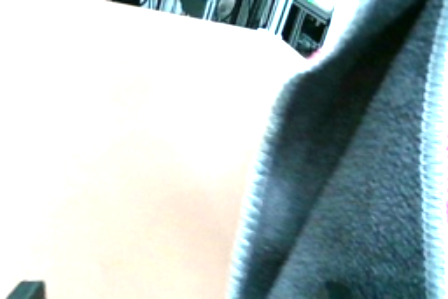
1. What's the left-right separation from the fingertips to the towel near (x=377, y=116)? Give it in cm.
Probably 5.4 centimeters to the right.
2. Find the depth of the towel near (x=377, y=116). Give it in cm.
I'd estimate 13.3 centimeters.
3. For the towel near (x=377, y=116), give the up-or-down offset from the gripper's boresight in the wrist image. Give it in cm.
Should be 6.2 centimeters up.
